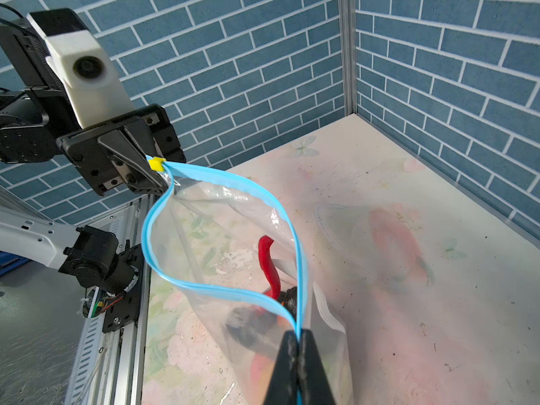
[request] Is the spot at column 447, row 239 at a shallower depth than the spot at column 503, row 312?
[A] Yes
[B] No
[reply] [B]
[request] How much further away from here is the spot at column 213, row 122 than the spot at column 188, row 316?
[A] 15.2 centimeters
[B] 25.4 centimeters
[reply] [B]
[request] Can you tell how far the spot at column 81, row 304 is from the camera?
[A] 57.1 centimeters
[B] 36.7 centimeters
[C] 15.1 centimeters
[D] 23.6 centimeters
[reply] [A]
[request] Is the spot at column 369, row 384 more than 60 centimeters from where the picture was taken?
[A] No
[B] Yes
[reply] [A]
